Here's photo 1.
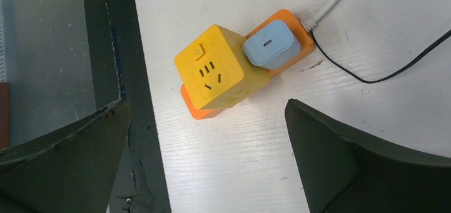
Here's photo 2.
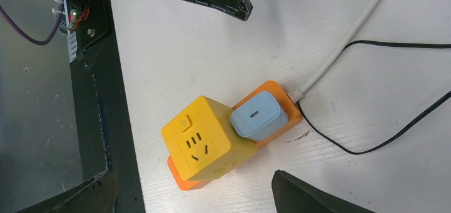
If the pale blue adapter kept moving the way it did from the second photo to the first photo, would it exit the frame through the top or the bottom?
The top.
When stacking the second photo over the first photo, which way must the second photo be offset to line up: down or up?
Up.
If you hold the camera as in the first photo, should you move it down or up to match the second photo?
Up.
